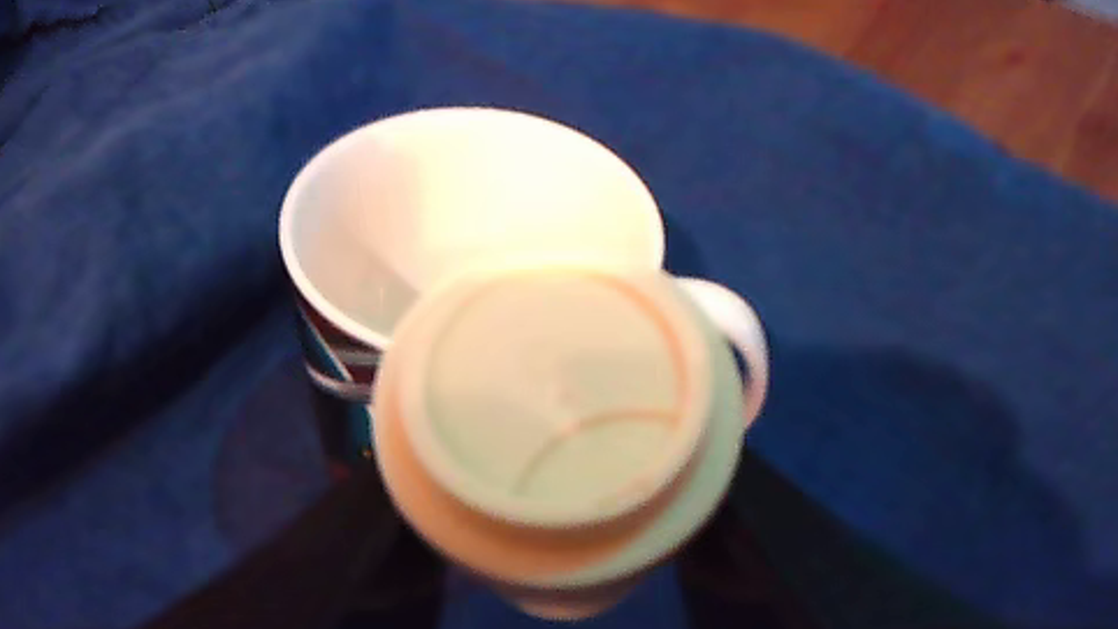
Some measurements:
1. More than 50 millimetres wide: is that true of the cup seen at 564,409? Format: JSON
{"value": false}
